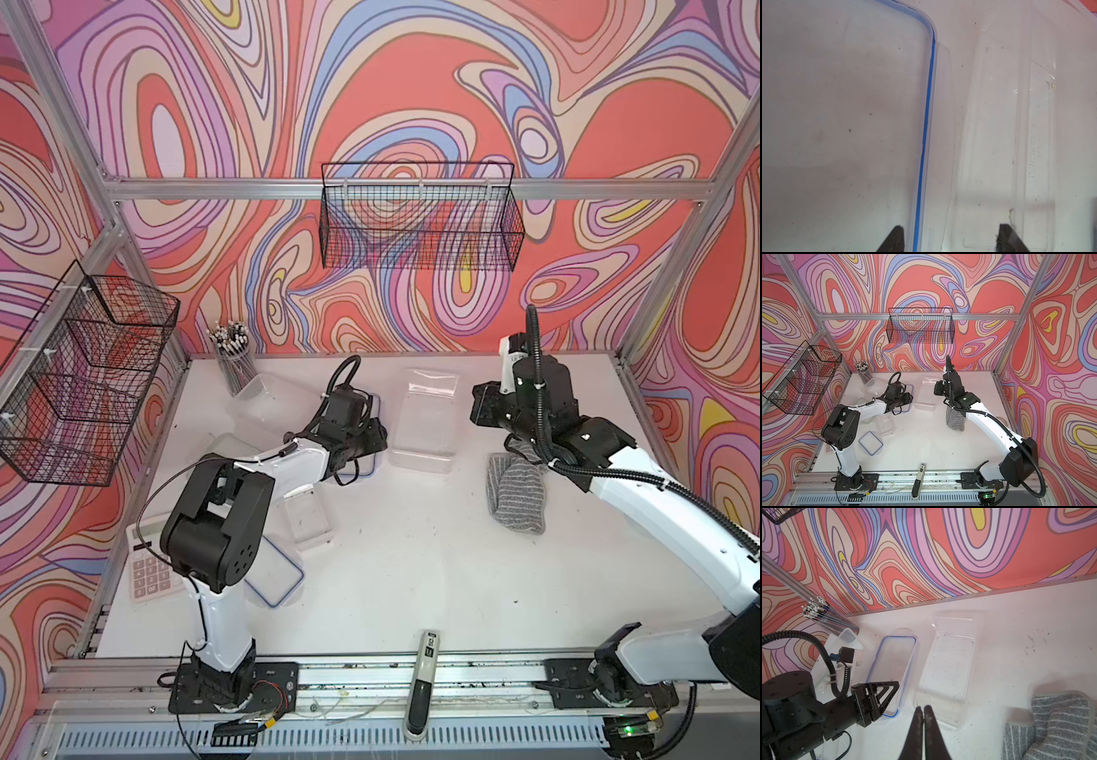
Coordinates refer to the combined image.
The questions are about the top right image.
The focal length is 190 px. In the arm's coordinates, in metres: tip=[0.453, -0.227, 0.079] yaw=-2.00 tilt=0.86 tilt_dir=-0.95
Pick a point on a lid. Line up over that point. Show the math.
Lid: at (796, 95)
Where the gripper would land: (911, 217)
Gap right in the picture ~ -0.083 m
Gap up in the picture ~ 0.078 m
Picture right, in the arm's axes = (cos(yaw), sin(yaw)) = (cos(-2.00), sin(-2.00)) = (-0.416, -0.909)
Picture up, in the arm's axes = (-sin(yaw), cos(yaw)) = (0.909, -0.416)
Move = gap right * picture right + gap up * picture up = -0.083 * (-0.416, -0.909) + 0.078 * (0.909, -0.416) = (0.105, 0.043) m
New position = tip + move = (0.453, -0.227) + (0.105, 0.043) = (0.558, -0.184) m
Distance to move = sqrt(0.105**2 + 0.043**2) = 0.113 m
Lined up already (within 0.02 m)? 0.113 >= 0.02, so no
